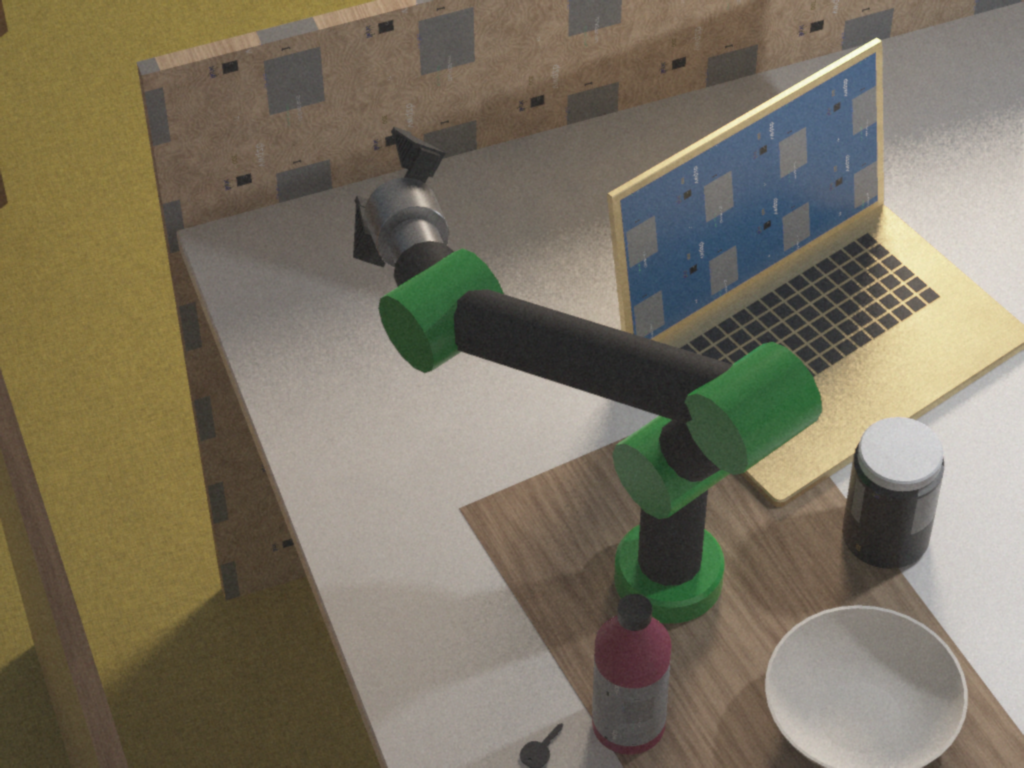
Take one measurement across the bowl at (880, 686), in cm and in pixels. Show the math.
True size ~ 18.0 cm
Edges: (766, 686), (966, 686)
Size in the image = 966 - 766 = 200 px
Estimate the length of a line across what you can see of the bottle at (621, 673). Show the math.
True size ~ 6.5 cm
Edges: (594, 673), (668, 675)
Size in the image = sqrt((668 - 594)**2 + (675 - 673)**2) = 74 px
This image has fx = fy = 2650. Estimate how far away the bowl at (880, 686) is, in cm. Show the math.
Distance from the camera = focal length * true size / size in the image = 2650 * 18.0 / 200 = 238.5 cm
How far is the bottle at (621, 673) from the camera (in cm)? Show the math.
Distance from the camera = focal length * true size / size in the image = 2650 * 6.5 / 74 = 232.8 cm
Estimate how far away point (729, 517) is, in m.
2.57
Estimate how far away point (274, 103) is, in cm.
271.9
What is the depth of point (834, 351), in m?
2.68
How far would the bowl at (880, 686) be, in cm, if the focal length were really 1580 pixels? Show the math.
Distance from the camera = focal length * true size / size in the image = 1580 * 18.0 / 200 = 142.2 cm
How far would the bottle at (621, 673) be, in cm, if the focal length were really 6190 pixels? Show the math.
Distance from the camera = focal length * true size / size in the image = 6190 * 6.5 / 74 = 543.7 cm
